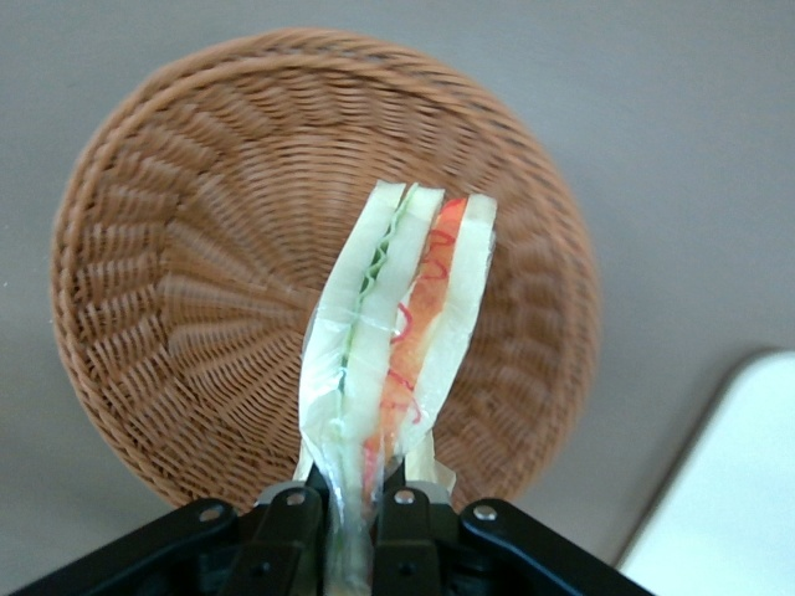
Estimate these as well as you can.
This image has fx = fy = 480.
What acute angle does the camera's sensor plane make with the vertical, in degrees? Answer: 75
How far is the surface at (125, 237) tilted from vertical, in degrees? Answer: 31
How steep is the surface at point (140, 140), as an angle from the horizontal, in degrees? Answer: 60
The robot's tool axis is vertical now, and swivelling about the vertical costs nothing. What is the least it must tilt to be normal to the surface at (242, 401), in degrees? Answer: 3
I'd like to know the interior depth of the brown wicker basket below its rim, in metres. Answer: 0.046
